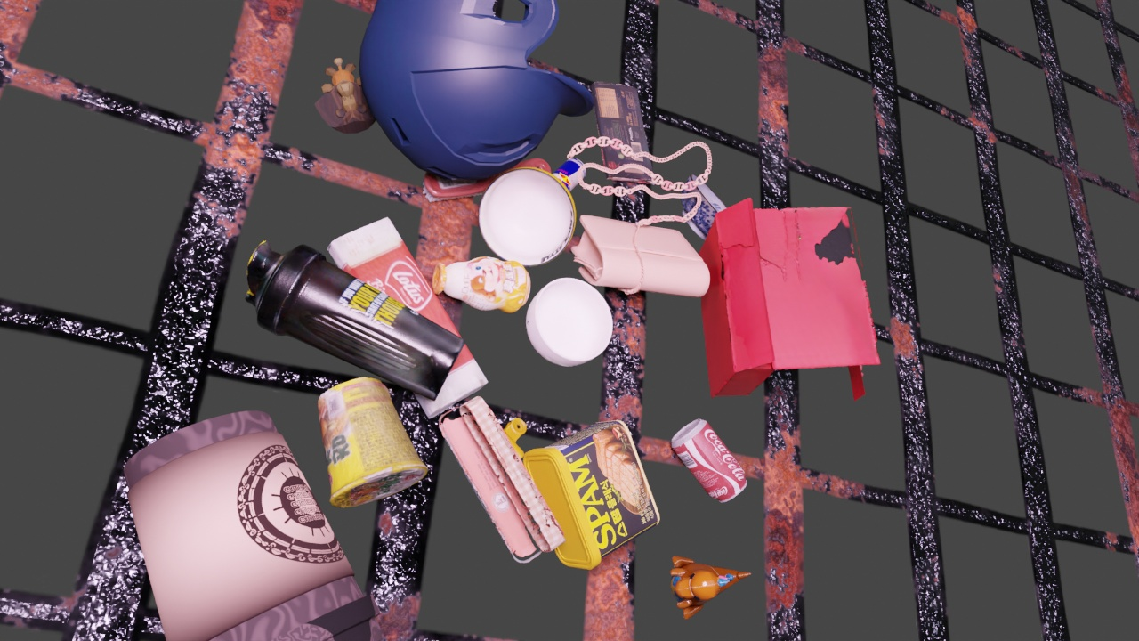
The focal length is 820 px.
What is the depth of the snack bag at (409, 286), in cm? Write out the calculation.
Edge pixels: (356, 229), (460, 401)
Physical size across the line of sight: about 22.4 cm
Size in the image = sqrt((460 - 356)^2 + (401 - 229)^2) = 201 px
Distance from the camera = focal length * physical size / size in the image = 820 * 22.4 / 201 = 91.4 cm
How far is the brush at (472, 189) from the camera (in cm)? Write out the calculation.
Edge pixels: (423, 190), (550, 169)
Physical size across the line of sight: about 16.1 cm
Size in the image = sqrt((550 - 423)^2 + (190 - 169)^2) = 129 px
Distance from the camera = focal length * physical size / size in the image = 820 * 16.1 / 129 = 102.3 cm
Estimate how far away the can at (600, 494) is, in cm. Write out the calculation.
Edge pixels: (549, 445), (593, 568)
Physical size across the line of sight: about 14.6 cm
Size in the image = sqrt((593 - 549)^2 + (568 - 445)^2) = 131 px
Distance from the camera = focal length * physical size / size in the image = 820 * 14.6 / 131 = 91.4 cm
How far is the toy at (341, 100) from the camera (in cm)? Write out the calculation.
Edge pixels: (335, 58), (362, 131)
Physical size across the line of sight: about 9.2 cm
Size in the image = sqrt((362 - 335)^2 + (131 - 58)^2) = 78 px
Distance from the camera = focal length * physical size / size in the image = 820 * 9.2 / 78 = 96.7 cm
